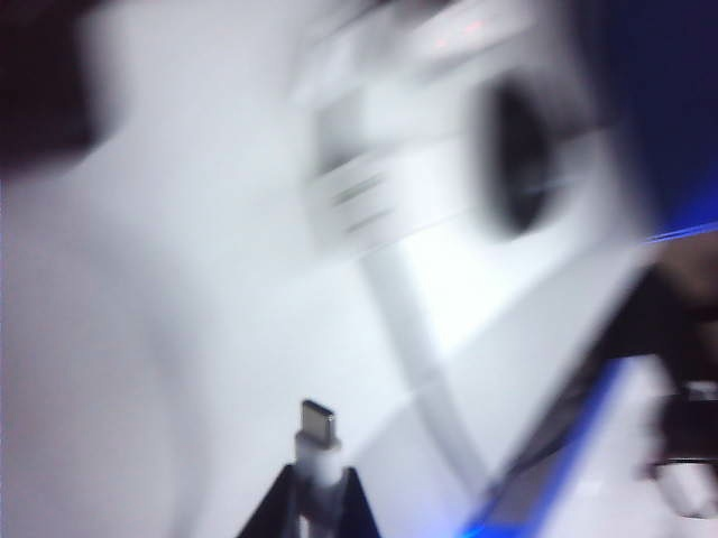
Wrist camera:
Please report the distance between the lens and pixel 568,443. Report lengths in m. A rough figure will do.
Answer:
I'd estimate 0.44 m.
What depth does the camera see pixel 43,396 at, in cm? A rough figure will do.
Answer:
18 cm or so.
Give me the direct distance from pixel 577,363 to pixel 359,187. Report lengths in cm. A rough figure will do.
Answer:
The distance is about 32 cm.
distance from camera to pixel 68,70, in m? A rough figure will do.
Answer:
That's 0.16 m.
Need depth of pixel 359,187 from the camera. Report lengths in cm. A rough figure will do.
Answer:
Approximately 25 cm.
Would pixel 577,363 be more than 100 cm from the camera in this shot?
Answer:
No.
